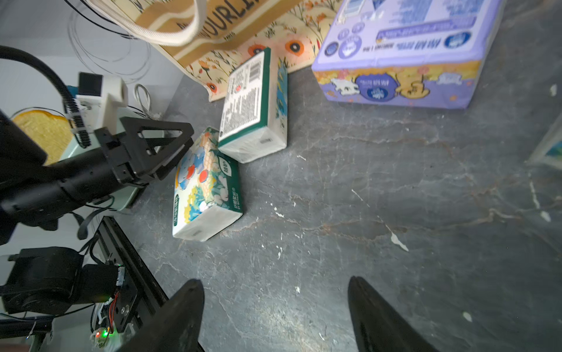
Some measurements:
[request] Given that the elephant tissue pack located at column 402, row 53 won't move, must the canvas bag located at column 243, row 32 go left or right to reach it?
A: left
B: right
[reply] B
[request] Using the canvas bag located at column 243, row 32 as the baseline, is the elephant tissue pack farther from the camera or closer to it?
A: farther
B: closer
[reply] B
